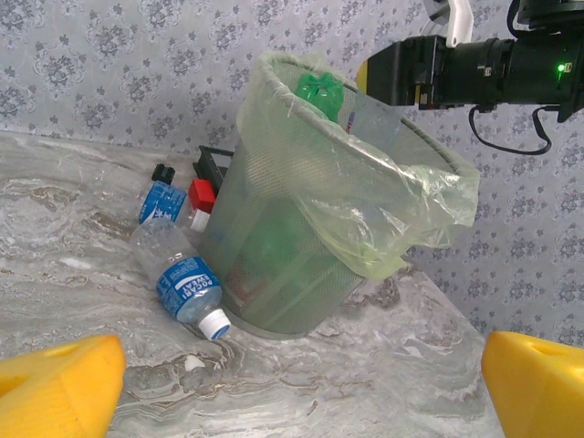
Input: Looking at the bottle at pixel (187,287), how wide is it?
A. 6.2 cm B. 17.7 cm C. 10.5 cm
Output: A.
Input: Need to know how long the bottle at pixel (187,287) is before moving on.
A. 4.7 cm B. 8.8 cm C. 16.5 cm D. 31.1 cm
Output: C.
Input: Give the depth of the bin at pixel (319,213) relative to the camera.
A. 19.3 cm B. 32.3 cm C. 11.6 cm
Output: B.
